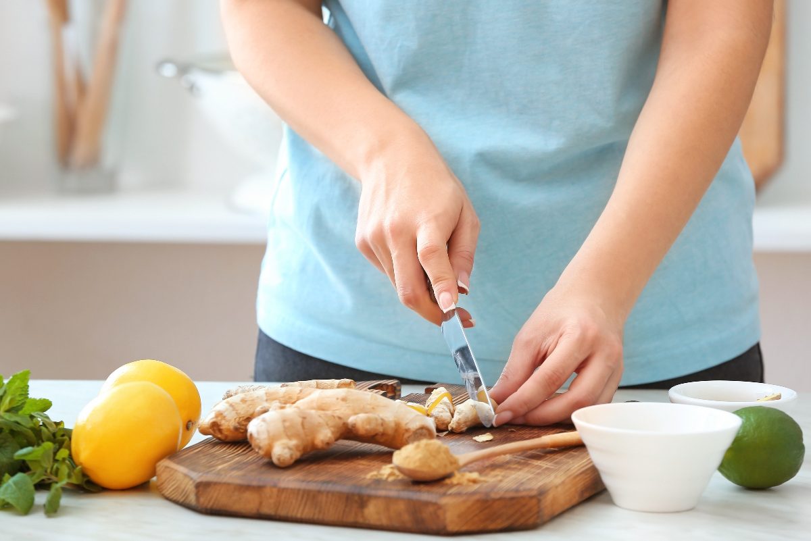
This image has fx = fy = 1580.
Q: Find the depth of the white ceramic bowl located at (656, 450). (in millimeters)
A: 957 mm.
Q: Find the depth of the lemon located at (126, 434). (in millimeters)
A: 1030 mm.
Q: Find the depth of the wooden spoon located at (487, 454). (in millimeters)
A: 1023 mm.
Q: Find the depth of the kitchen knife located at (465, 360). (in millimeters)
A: 1169 mm.
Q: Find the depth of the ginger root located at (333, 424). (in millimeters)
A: 1044 mm.
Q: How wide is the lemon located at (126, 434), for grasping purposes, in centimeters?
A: 6.4 cm.
